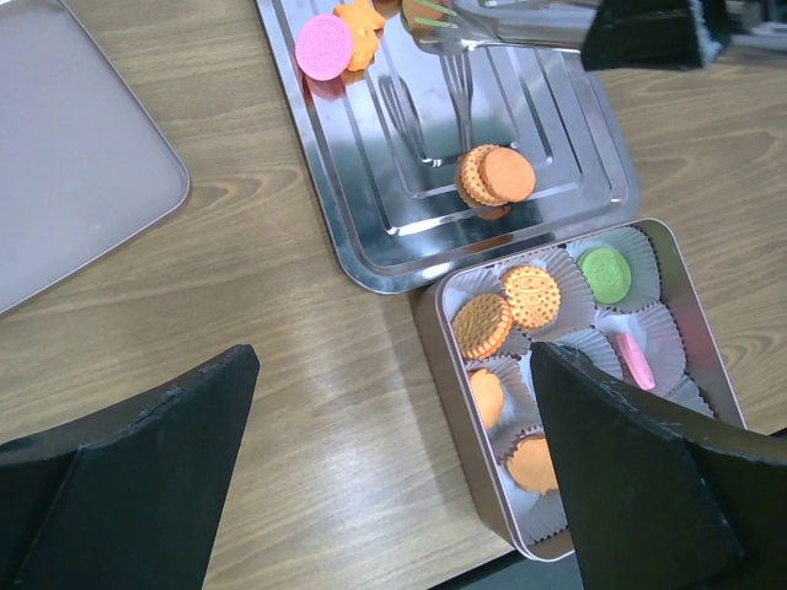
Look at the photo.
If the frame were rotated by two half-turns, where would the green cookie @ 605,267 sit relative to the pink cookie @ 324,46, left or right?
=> right
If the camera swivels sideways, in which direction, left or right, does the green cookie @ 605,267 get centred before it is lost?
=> right
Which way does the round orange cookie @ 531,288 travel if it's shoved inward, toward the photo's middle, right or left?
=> left
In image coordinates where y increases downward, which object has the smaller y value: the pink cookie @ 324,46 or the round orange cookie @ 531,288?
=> the pink cookie
